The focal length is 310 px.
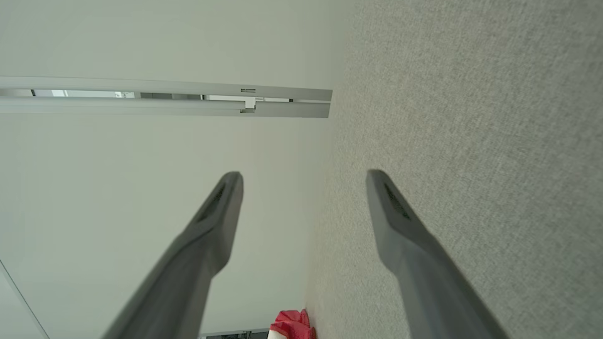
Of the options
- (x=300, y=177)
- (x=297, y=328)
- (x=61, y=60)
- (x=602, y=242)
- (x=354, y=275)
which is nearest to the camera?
(x=602, y=242)

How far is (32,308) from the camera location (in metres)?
1.05

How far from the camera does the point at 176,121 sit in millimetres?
757

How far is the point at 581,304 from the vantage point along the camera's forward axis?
12.3 cm

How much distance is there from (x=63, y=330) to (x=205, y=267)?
58.95 inches

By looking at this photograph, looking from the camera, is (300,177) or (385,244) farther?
(300,177)

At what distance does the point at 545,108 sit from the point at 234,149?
74.9cm

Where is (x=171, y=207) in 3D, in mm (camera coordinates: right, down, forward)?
(-378, 110, 898)

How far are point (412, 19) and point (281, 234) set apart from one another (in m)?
0.87

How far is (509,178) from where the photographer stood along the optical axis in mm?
149

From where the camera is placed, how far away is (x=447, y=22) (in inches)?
7.23

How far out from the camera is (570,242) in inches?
4.92

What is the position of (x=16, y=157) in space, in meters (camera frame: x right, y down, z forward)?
(-0.724, -0.029, 0.749)

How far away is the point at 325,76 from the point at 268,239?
55.8 cm

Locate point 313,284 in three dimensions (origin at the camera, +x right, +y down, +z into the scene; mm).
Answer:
(21, 197, 539)

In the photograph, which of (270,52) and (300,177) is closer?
(270,52)

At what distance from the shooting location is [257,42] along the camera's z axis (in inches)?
26.75

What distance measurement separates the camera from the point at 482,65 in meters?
0.16

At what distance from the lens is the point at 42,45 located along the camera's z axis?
0.62 m

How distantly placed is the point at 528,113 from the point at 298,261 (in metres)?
1.02

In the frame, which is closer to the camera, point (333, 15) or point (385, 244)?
point (385, 244)

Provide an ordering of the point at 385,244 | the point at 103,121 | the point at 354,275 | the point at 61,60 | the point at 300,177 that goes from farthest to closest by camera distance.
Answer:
1. the point at 300,177
2. the point at 103,121
3. the point at 61,60
4. the point at 354,275
5. the point at 385,244

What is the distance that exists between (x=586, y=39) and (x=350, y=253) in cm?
27.7
